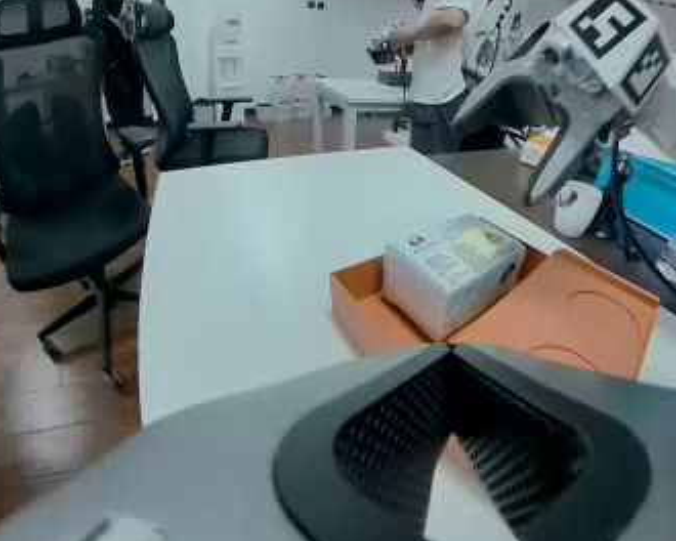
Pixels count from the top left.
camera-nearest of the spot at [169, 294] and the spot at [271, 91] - the spot at [169, 294]
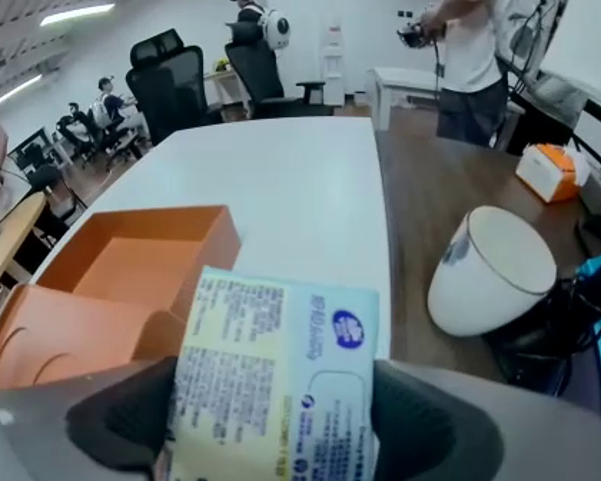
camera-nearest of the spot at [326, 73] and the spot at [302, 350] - the spot at [302, 350]
